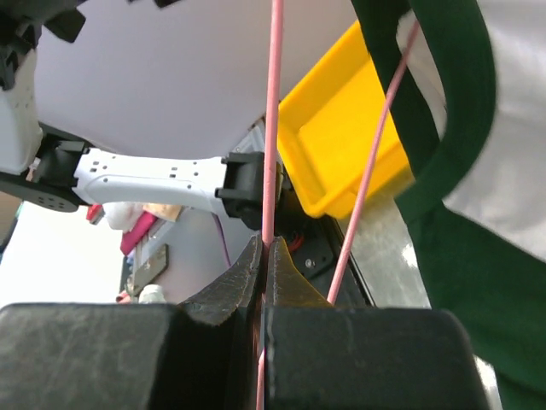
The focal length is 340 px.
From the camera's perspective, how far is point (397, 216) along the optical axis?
0.406 metres

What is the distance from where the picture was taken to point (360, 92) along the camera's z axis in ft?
1.752

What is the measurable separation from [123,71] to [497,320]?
0.649 metres

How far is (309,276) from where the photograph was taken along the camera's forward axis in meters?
0.457

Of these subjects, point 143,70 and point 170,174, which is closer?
point 170,174

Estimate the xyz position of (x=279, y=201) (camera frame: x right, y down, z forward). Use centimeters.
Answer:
(0.0, -0.3, 46.6)

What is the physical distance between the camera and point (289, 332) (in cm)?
3.2

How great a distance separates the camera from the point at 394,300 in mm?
370

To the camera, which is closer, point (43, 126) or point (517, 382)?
point (517, 382)

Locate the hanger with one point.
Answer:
(271, 129)

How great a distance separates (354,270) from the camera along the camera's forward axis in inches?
16.58

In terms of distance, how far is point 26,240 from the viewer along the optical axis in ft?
7.774

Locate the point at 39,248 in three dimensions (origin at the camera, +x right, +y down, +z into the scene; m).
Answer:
(-1.727, 0.328, 2.389)

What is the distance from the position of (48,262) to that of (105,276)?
0.391 metres

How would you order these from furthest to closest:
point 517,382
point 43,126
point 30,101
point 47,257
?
point 47,257
point 43,126
point 30,101
point 517,382

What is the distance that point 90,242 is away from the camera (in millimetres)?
2575

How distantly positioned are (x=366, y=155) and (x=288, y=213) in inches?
5.46

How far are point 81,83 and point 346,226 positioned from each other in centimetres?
53.0
